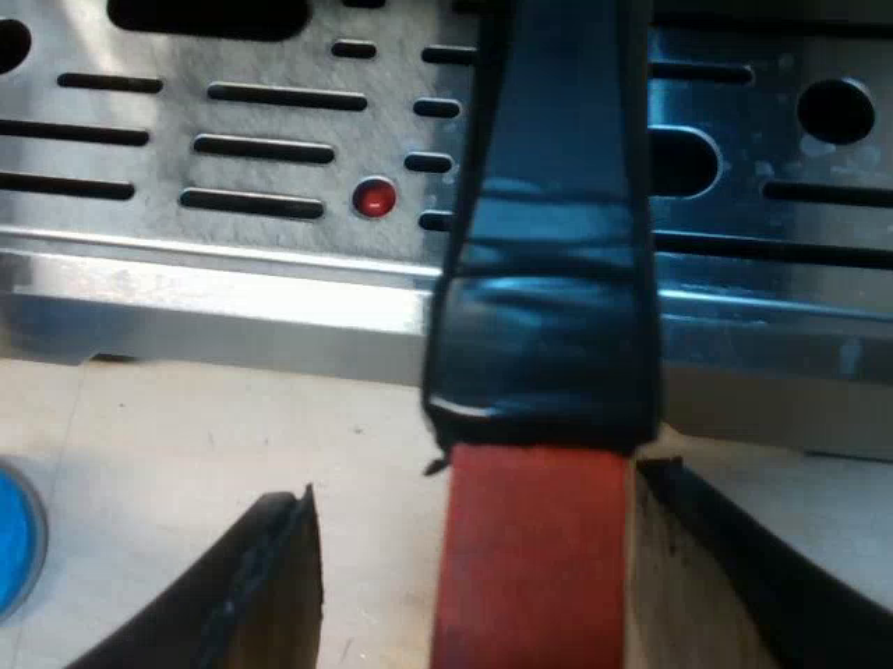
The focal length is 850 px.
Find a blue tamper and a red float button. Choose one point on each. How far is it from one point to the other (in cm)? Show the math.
Blue tamper: at (11, 537), depth ~ 23.7 cm
Red float button: at (373, 197), depth ~ 21.7 cm
Difference in the image plane ~ 13.6 cm
Depth difference = 23.7 - 21.7 = 2.0 cm
Total distance = sqrt(difference in the image plane**2 + depth difference**2) = sqrt(13.6**2 + 2.0**2) = 13.7 cm
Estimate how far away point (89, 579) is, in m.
0.24
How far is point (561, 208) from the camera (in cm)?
9.7
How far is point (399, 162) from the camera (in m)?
0.22
